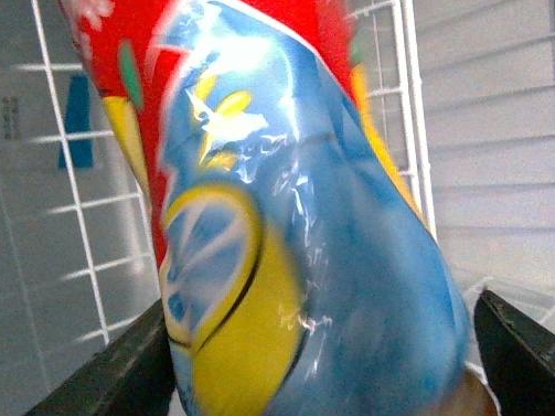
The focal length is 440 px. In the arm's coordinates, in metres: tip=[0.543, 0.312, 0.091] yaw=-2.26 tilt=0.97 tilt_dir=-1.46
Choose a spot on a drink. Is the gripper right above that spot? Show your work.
Drink: pixel (271, 212)
Where the gripper would land: (328, 305)
Offset right in the image ≈ -0.031 m
Offset up in the image ≈ 0.019 m
Image right, in the arm's axes = (cos(yaw), sin(yaw)) = (cos(-2.26), sin(-2.26)) = (-0.636, -0.772)
Image up, in the arm's axes = (-sin(yaw), cos(yaw)) = (0.772, -0.636)
Move = offset right * image right + offset up * image up = -0.031 * (-0.636, -0.772) + 0.019 * (0.772, -0.636) = (0.034, 0.012) m
Goal = tip + move = (0.543, 0.312) + (0.034, 0.012) = (0.577, 0.324) m
Distance to move = sqrt(0.034^2 + 0.012^2) = 0.036 m
Lined up (within 0.02 m)? 0.036 >= 0.02, so no
